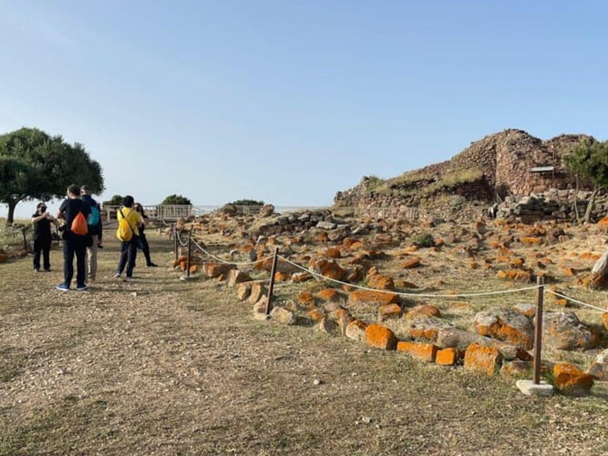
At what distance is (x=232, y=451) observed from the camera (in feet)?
12.7

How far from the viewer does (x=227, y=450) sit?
12.8 feet

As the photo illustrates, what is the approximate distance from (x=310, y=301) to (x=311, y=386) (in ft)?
10.9

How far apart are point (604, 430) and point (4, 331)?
22.1 ft

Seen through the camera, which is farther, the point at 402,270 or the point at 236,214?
the point at 236,214

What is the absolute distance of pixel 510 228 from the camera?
17.3 m

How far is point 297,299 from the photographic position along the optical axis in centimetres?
863

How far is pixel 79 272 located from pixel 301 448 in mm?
7144

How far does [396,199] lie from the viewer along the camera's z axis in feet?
86.4

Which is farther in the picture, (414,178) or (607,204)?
(414,178)

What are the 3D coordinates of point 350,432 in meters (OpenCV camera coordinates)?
(0.35, 1.56, 4.19)

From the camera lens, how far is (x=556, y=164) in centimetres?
2539

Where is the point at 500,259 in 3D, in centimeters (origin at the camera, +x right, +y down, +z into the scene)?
(439, 70, 1222)

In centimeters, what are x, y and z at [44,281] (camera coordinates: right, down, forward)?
(-493, 102, 1085)

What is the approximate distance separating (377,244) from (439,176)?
52.3ft

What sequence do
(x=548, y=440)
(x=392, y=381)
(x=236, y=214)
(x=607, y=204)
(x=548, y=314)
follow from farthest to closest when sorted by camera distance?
(x=236, y=214) → (x=607, y=204) → (x=548, y=314) → (x=392, y=381) → (x=548, y=440)

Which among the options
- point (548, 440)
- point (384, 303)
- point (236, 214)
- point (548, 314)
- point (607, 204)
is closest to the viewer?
point (548, 440)

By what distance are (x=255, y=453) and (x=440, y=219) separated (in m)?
17.1

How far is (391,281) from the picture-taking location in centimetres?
944

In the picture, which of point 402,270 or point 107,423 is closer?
point 107,423

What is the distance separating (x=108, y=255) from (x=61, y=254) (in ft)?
4.28

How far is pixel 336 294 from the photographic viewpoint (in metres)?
8.83

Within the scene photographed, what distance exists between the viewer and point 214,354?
6254 mm
